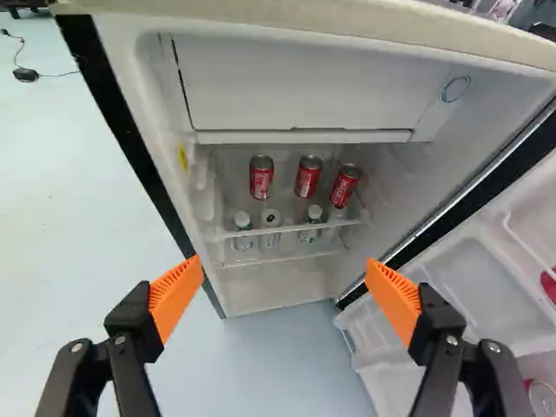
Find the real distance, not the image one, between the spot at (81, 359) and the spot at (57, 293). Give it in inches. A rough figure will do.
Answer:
35
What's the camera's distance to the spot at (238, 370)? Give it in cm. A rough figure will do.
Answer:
61
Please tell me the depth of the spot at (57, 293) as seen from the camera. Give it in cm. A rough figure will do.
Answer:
66
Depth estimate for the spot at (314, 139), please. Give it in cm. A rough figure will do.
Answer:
32
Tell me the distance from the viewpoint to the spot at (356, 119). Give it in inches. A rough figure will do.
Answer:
12
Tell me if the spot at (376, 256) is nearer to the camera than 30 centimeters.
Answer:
no
